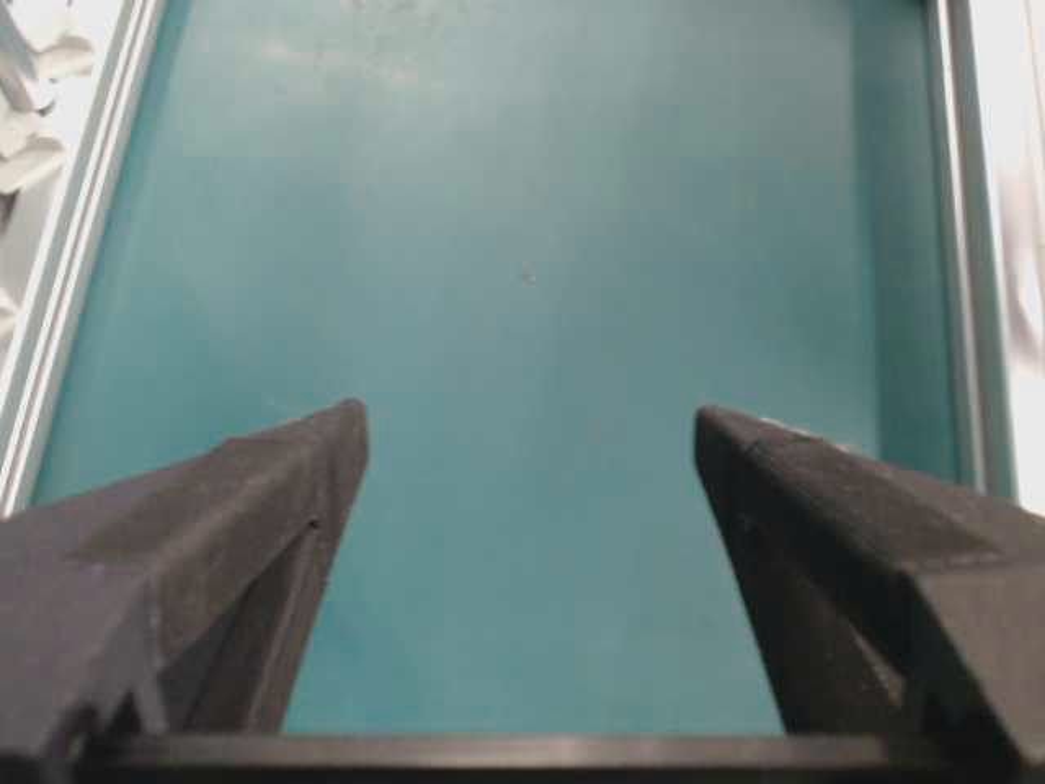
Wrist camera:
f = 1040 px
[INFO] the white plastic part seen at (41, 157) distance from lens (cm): 26.3
